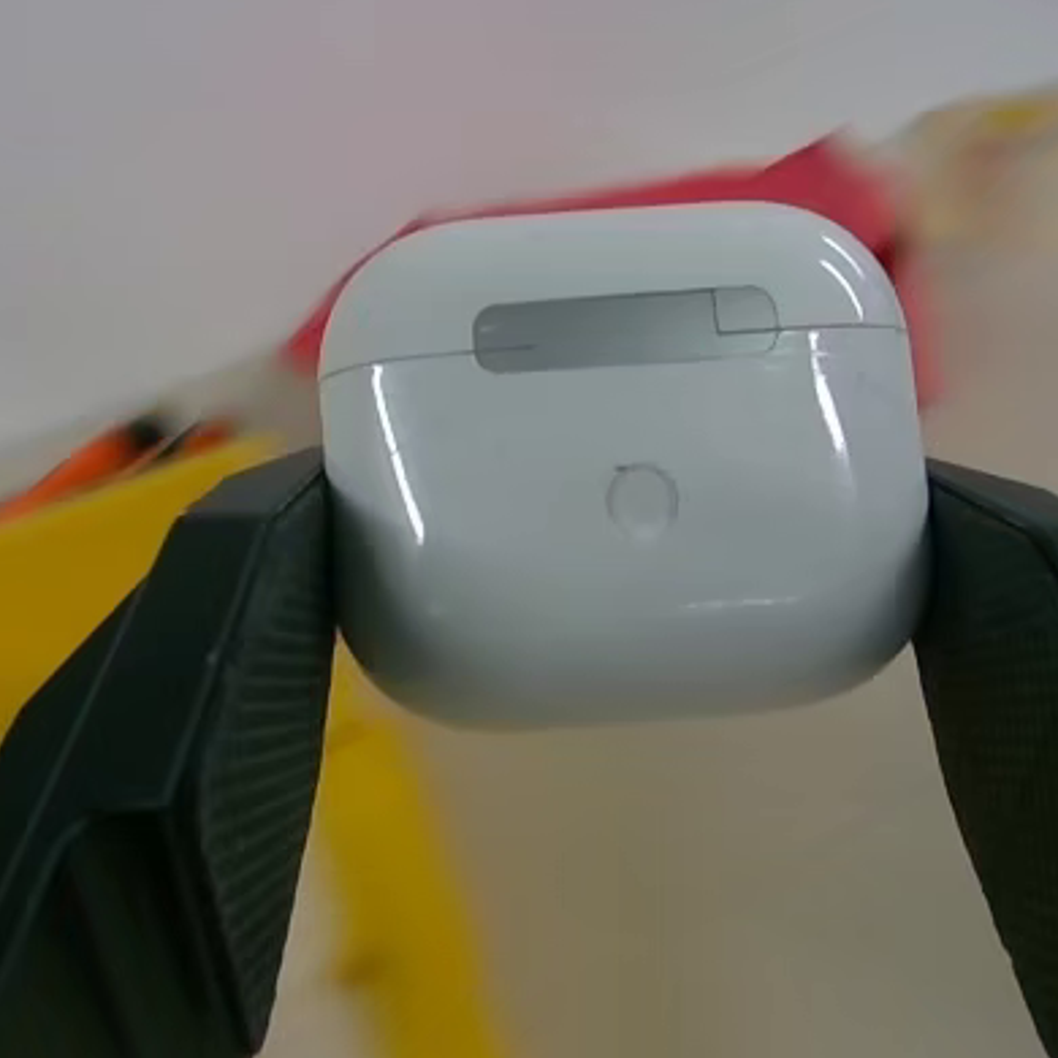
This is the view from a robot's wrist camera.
the white case seen at column 622, row 459 est. width	0.051 m
